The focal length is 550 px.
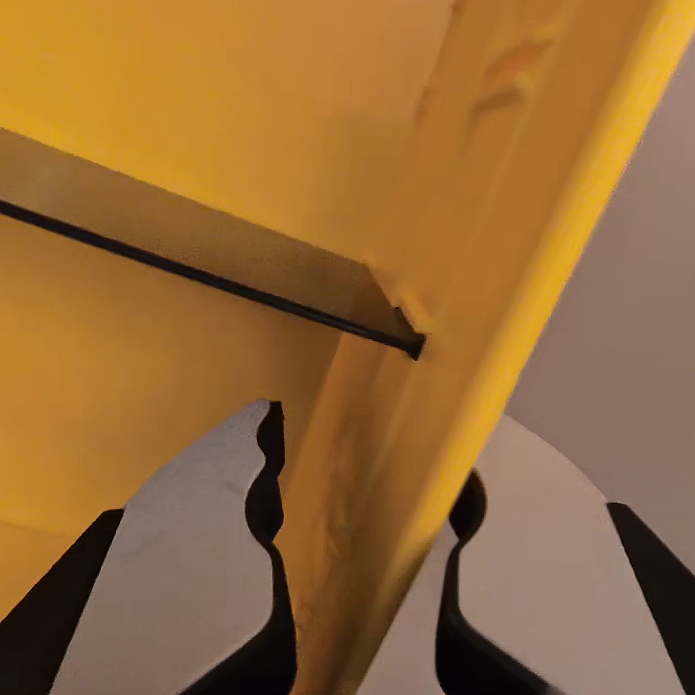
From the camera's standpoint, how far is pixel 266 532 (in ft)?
0.337

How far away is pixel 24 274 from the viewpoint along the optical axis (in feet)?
0.567

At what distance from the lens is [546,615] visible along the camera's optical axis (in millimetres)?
68

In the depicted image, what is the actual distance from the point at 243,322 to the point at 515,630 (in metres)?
0.131

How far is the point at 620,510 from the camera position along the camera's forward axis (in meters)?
0.087

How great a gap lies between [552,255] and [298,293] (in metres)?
0.050

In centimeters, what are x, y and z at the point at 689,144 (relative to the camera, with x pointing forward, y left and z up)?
(16.6, -9.9, 5.6)

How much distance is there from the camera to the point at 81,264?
0.172m

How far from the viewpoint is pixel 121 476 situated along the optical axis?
0.192 metres

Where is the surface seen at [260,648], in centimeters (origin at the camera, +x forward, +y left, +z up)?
(6.6, 1.1, -4.0)

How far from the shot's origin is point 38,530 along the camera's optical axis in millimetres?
198

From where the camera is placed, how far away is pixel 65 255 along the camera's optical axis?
0.171 meters

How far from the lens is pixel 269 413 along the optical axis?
12.0 centimetres

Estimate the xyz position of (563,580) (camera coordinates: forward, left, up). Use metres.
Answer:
(0.074, -0.031, -0.035)
